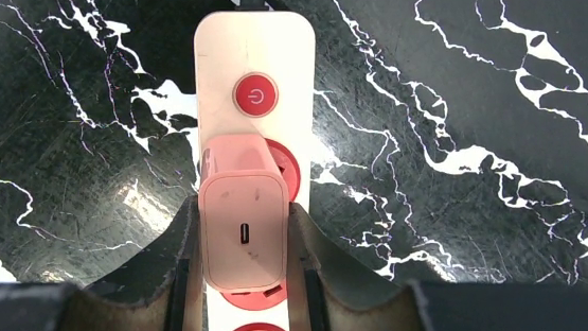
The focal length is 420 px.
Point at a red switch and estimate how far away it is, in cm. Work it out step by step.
Position in the image: (254, 90)
Endpoints: (234, 94), (277, 94)
Size in pixels = 277 - 234 = 43 px
Physical size ≈ 1.6 cm
Distance from the camera = focal length × physical size / size in pixels = 420 × 1.6 / 43 = 15.6 cm
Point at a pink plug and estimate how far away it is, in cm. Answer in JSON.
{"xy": [243, 191], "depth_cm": 12.4}
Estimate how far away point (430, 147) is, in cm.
20.5
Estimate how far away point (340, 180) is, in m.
0.206
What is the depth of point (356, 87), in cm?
19.2
